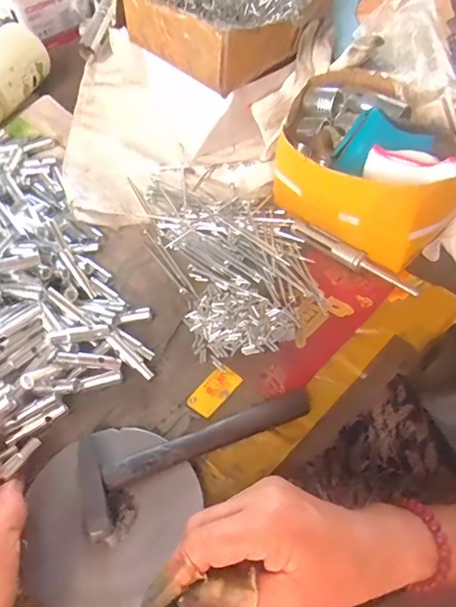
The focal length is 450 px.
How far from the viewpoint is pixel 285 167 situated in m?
0.42

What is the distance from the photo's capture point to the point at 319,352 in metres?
0.38

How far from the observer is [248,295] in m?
0.42

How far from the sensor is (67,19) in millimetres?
675

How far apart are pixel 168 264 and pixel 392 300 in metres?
0.21

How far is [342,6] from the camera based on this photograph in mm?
528

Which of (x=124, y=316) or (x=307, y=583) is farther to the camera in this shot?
(x=124, y=316)

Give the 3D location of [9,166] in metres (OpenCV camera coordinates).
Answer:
(-0.245, -0.153, 0.522)

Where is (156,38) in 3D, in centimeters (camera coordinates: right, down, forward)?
(-7.1, -26.2, 46.5)

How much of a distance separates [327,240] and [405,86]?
0.515 feet

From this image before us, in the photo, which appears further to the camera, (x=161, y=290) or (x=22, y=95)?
(x=22, y=95)

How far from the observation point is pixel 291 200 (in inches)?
17.78

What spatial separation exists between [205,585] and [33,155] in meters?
0.50

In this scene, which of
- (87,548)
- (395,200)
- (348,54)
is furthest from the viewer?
(348,54)

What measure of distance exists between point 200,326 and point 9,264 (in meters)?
0.17

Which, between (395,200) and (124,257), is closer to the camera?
(395,200)

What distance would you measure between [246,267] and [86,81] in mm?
384

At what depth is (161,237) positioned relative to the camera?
0.47m

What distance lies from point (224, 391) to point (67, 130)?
1.317ft

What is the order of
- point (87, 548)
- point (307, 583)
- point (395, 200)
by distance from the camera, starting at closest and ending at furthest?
point (307, 583), point (87, 548), point (395, 200)

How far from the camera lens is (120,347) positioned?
381 millimetres

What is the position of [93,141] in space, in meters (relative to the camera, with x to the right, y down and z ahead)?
(-0.162, -0.194, 0.558)

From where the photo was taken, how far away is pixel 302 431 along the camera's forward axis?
1.124 ft
